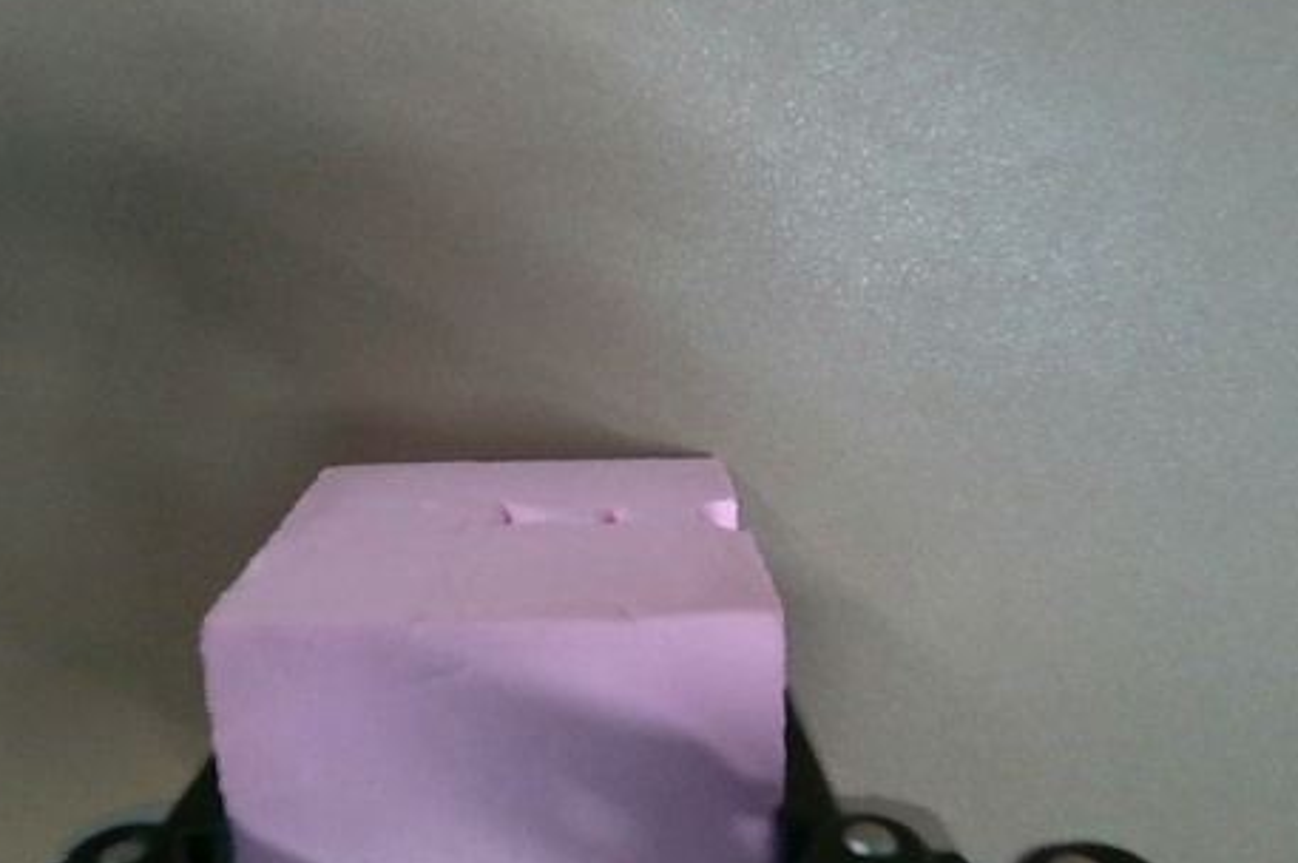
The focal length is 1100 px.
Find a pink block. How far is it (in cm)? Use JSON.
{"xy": [498, 679], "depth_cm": 11.5}
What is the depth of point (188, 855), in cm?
11.6
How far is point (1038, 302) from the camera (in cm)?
16.5
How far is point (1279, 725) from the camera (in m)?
0.17
